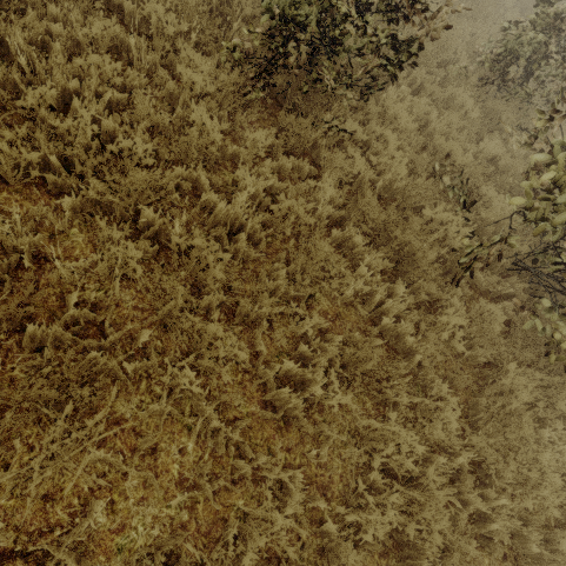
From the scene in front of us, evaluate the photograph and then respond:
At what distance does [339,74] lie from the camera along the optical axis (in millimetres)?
4281

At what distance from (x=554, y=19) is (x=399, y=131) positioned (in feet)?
11.5

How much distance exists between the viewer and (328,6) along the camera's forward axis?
12.8 ft

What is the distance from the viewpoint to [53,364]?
2662 millimetres

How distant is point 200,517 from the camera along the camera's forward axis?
2.97 metres

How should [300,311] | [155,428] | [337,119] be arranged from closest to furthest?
1. [155,428]
2. [300,311]
3. [337,119]

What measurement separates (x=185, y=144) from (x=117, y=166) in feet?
2.41

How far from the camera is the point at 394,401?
12.9 feet

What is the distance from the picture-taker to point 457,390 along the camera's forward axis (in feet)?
14.7

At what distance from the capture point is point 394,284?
4541mm

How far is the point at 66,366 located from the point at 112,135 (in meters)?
2.26

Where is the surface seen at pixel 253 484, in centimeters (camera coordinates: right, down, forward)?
(-24, 164, 320)

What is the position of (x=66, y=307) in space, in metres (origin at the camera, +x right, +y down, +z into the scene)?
(-1.75, 0.19, 3.06)

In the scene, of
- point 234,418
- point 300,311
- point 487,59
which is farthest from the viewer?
point 487,59

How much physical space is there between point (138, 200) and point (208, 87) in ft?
5.60

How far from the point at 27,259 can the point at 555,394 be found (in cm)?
572

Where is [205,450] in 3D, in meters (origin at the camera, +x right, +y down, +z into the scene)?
(-0.63, 1.34, 3.14)

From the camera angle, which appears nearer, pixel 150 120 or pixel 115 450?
pixel 115 450

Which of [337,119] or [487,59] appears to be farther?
[487,59]

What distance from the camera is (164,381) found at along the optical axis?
3.10 meters

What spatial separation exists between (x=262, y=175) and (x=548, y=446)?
14.5ft

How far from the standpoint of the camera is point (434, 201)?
211 inches
